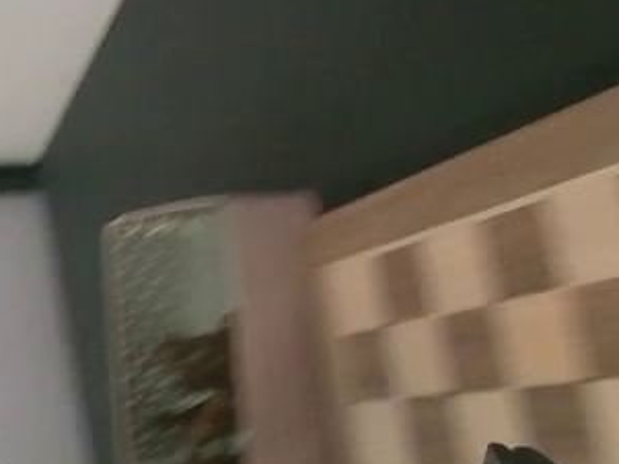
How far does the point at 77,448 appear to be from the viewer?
82.3 centimetres

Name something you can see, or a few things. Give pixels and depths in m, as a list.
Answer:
- tin (286, 337): 0.414 m

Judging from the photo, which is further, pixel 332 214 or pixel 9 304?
pixel 9 304

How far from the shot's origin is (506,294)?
0.945ft

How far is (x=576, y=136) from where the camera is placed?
0.262 m

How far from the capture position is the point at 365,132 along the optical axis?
0.386 metres

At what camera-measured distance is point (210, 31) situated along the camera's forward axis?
0.507 metres

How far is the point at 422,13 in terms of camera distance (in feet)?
1.143

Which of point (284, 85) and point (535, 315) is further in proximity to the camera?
point (284, 85)

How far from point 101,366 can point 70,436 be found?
0.166 meters

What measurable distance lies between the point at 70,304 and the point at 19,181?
0.209 meters

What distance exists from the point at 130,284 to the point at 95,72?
229 millimetres

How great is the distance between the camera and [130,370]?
1.786 ft

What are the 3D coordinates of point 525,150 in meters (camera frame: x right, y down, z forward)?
(0.072, -0.027, 0.279)

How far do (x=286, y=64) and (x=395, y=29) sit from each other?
0.290 ft

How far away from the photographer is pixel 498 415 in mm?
295

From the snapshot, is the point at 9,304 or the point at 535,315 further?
the point at 9,304

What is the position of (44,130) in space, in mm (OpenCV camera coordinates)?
(-291, -112, 856)
